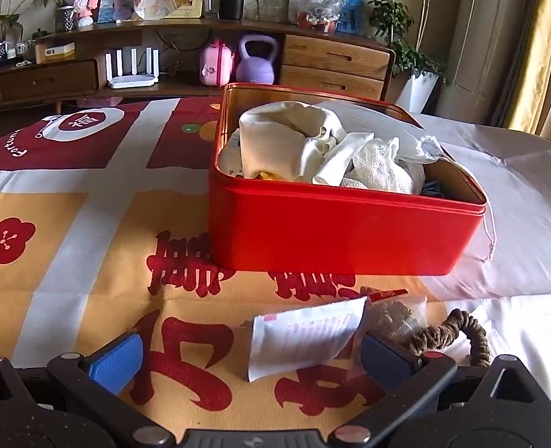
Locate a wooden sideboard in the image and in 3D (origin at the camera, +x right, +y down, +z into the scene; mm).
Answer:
[329,61], at (247, -719, 1388)

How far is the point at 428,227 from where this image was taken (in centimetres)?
19.2

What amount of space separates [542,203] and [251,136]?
402 mm

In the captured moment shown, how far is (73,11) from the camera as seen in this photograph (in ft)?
3.873

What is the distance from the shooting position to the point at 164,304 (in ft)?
0.558

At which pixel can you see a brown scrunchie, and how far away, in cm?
(453,336), 14.8 cm

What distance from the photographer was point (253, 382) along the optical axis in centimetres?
14.7

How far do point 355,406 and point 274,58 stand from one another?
1.506 m

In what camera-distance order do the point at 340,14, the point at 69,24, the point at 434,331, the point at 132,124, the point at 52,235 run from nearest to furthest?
the point at 434,331, the point at 52,235, the point at 132,124, the point at 69,24, the point at 340,14

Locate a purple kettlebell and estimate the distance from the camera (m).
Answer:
[256,59], 1.397 m

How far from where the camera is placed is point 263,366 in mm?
143

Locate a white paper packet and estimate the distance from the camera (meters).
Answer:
(302, 336), 0.134 meters

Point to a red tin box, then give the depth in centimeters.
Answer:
(329, 240), 19.3 centimeters

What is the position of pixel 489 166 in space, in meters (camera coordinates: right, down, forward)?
(0.300, -0.086, 0.409)

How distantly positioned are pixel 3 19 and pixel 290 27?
1.593m

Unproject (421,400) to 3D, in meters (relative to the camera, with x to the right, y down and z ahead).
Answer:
(0.036, 0.041, 0.069)

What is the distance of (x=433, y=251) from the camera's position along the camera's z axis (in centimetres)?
20.6

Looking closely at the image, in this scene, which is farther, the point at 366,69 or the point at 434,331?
the point at 366,69

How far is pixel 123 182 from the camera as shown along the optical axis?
259 mm

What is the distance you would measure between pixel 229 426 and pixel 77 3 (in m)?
1.869

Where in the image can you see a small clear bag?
[393, 313]

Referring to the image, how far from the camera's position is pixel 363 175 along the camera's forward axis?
0.719ft

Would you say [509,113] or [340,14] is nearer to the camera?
[509,113]
